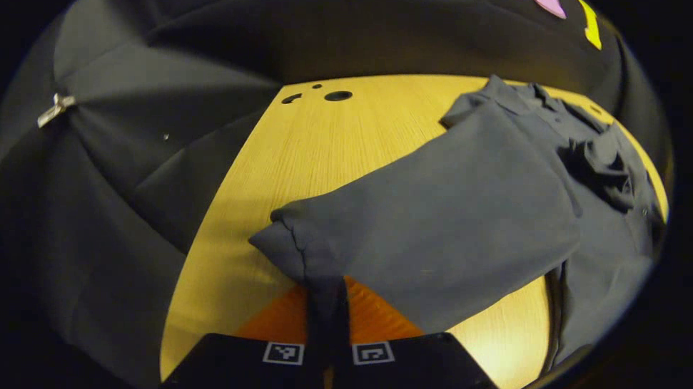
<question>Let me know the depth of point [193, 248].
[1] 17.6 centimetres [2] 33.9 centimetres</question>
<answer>1</answer>
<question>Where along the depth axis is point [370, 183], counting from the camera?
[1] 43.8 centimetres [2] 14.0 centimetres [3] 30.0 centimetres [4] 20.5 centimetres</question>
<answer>4</answer>
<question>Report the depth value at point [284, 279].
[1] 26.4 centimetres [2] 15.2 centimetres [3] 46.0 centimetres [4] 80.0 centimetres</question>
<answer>2</answer>
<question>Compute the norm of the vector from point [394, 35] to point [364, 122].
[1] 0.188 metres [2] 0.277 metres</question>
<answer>2</answer>
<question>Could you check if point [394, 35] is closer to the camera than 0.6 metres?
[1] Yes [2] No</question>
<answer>1</answer>
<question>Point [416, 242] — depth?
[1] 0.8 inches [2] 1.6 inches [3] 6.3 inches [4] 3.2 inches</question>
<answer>3</answer>
